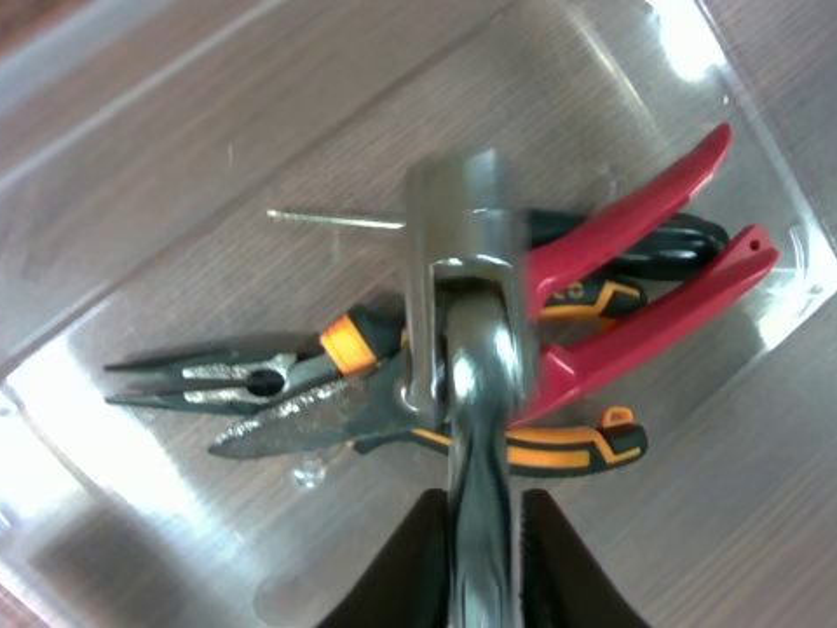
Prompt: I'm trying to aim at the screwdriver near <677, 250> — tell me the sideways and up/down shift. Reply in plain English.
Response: Approximately 0.057 m to the right and 0.014 m up.

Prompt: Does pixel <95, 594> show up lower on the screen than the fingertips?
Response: Yes.

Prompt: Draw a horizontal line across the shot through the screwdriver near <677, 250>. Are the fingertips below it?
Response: Yes.

